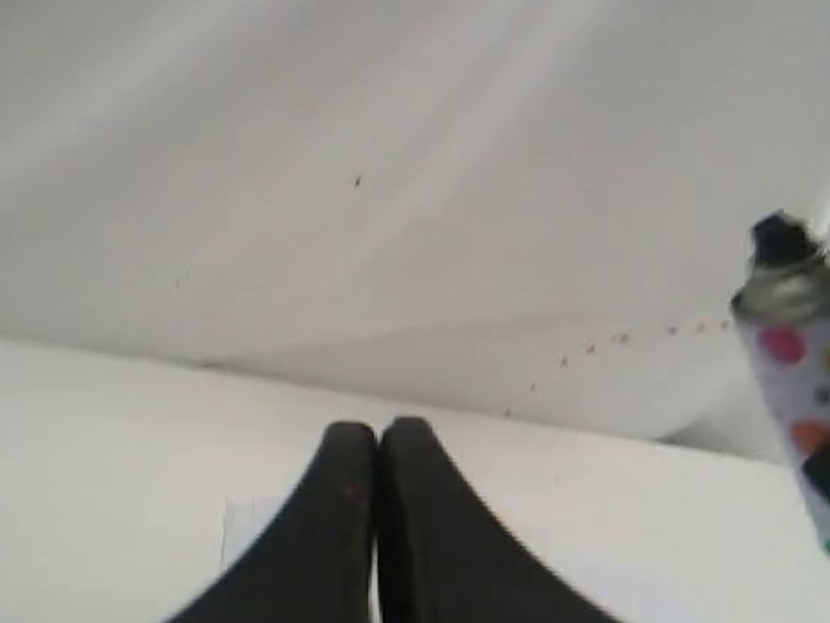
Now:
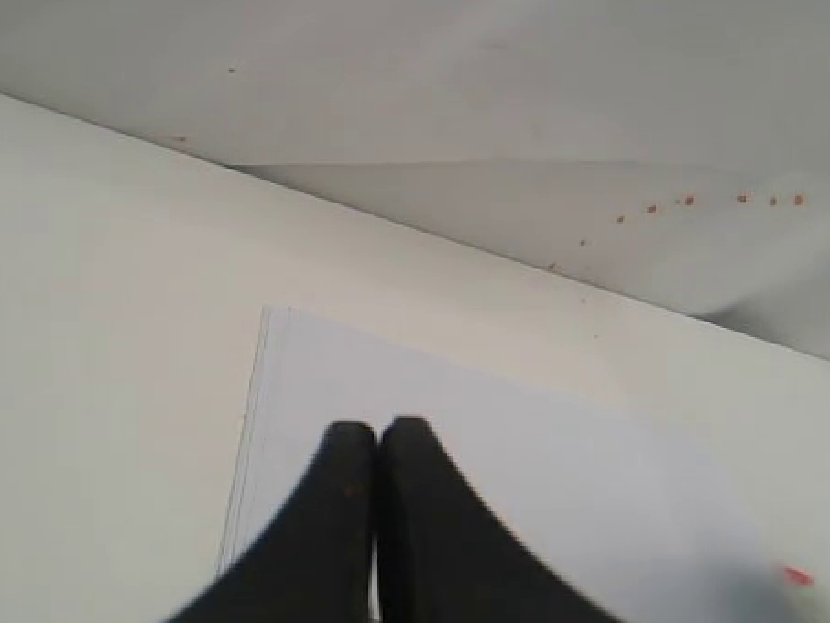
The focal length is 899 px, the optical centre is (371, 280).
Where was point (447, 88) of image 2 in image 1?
[383, 270]
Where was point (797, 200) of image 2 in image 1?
[724, 325]
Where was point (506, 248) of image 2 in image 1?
[462, 402]
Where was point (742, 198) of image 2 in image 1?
[673, 329]
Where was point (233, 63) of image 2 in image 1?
[184, 275]
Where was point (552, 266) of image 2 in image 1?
[508, 413]
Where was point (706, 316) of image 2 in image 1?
[661, 438]
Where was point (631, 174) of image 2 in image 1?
[564, 322]
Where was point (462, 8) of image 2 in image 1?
[384, 202]
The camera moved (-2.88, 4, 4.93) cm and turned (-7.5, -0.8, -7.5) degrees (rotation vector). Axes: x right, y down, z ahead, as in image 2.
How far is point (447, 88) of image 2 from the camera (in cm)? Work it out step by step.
Match in image 1: (383, 270)
Lens distortion: small
Corrected for the turn = (383, 270) rotated by (7.5, 0.8, 7.5) degrees = (405, 154)
Disparity in y = 154 - 88 = 66 px
Pixels from centre = 154 - 280 = -126 px
Depth = (focal length · move down - pixels from centre · move ahead) / disparity = (899 · 4 - (-126) · 4.93) / 66 = (3596 - (-621.18)) / 66 = 4217.18 / 66 = 63.9 cm
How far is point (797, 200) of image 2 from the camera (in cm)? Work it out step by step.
Match in image 1: (724, 325)
Lens distortion: small
Corrected for the turn = (724, 325) rotated by (7.5, 0.8, 7.5) degrees = (737, 254)
Disparity in x = 737 - 797 = -60 px
Pixels from centre = 737 - 371 = 366 px
Depth = (focal length · move right - pixels from centre · move ahead) / disparity = (899 · (-2.88) - 366 · 4.93) / (-60) = (-2589.12 - 1804.38) / (-60) = -4393.5 / (-60) = 73.2 cm
